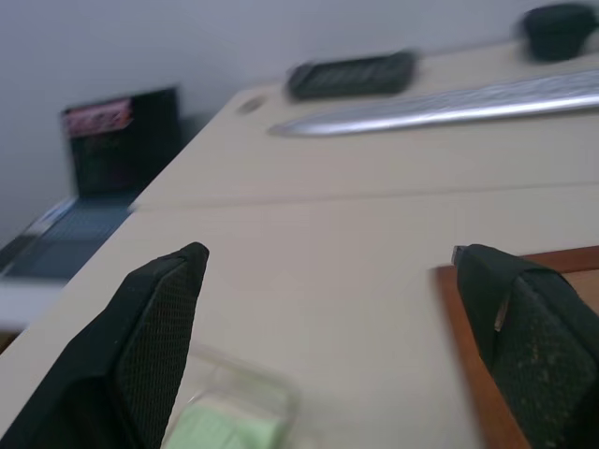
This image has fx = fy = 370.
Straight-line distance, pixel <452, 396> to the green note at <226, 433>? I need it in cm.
around 12.1 centimeters

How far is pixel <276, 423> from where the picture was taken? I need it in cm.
around 19.1 centimeters

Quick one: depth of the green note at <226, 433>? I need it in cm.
around 19.6 centimeters

